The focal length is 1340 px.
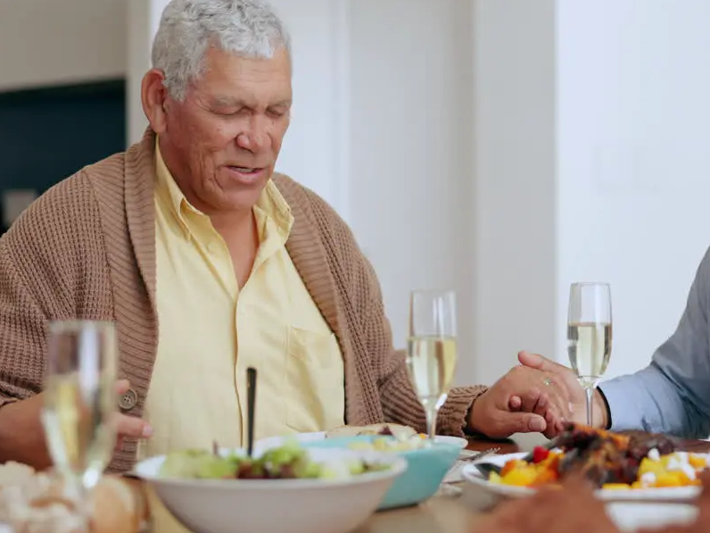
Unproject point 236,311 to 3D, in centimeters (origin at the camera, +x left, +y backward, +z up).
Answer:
(20, -231, -8)

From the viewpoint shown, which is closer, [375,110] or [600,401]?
[600,401]

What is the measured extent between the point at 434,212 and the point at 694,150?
0.90m

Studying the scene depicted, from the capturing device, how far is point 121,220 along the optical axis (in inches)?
88.4

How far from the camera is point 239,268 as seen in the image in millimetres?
2394

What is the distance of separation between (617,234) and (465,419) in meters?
2.30

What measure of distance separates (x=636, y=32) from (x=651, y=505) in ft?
10.6

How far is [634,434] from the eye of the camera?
1674 millimetres

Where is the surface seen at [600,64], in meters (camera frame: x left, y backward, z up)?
(-0.79, -4.28, 0.65)

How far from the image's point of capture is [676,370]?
2.44m

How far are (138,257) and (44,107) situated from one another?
4.48 metres

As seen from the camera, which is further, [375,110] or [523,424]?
[375,110]

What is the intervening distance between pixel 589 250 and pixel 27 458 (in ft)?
8.88

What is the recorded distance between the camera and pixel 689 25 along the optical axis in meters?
4.41

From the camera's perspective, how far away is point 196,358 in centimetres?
225

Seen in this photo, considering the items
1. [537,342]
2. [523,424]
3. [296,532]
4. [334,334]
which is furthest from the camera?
[537,342]

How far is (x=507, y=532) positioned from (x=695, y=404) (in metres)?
1.58

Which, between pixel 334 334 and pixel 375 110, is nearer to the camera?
pixel 334 334

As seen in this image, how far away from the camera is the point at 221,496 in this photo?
1.28m

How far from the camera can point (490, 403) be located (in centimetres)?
210

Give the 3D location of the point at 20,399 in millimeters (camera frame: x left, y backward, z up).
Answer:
(497, -2010, -197)

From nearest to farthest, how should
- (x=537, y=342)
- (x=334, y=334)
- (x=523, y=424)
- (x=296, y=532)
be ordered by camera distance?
(x=296, y=532) < (x=523, y=424) < (x=334, y=334) < (x=537, y=342)

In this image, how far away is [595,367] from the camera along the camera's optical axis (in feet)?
6.01
